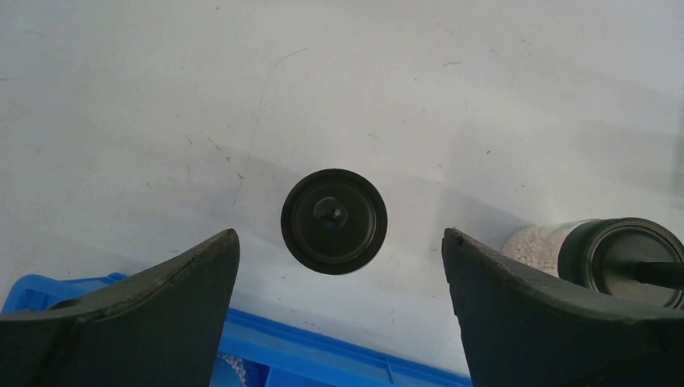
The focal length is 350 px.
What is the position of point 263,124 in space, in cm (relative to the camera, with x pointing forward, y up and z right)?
(32.4, 6.6, -7.5)

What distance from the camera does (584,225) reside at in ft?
0.699

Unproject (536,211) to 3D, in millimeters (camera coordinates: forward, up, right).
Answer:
(306, -15, 171)

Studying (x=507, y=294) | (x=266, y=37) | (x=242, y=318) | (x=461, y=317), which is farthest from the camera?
(x=266, y=37)

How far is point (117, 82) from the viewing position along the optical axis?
0.334 metres

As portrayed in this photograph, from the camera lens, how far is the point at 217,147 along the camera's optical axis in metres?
0.321

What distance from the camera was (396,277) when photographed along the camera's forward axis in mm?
299

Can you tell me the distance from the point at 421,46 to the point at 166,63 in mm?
249

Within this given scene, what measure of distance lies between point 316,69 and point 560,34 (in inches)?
9.39

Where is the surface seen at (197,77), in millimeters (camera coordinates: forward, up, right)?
(333, 113, -141)

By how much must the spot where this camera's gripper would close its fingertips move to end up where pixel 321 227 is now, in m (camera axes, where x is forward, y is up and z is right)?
(0.045, -0.001, -0.011)

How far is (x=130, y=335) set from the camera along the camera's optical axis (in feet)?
0.238

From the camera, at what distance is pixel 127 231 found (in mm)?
310

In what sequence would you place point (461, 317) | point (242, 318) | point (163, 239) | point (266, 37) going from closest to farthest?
point (461, 317), point (242, 318), point (163, 239), point (266, 37)

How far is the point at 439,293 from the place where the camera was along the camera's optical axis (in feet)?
0.971

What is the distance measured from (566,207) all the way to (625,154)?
0.251 feet

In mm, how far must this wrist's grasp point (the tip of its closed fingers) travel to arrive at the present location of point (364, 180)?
62

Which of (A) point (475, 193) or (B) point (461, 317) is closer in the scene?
(B) point (461, 317)

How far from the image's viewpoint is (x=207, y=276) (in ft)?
0.372

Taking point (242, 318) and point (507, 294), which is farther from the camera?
point (242, 318)

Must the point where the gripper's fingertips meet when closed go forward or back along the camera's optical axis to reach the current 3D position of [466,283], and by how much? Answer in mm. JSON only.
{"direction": "back", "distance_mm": 30}

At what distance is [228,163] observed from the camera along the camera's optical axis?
0.319 metres

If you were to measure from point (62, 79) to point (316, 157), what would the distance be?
0.865 feet

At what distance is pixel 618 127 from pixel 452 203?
0.562 ft

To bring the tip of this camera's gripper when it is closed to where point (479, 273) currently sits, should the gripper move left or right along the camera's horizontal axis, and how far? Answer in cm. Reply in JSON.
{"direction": "right", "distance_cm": 4.4}

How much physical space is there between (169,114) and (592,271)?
13.92 inches

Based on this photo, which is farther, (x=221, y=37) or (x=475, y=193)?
(x=221, y=37)
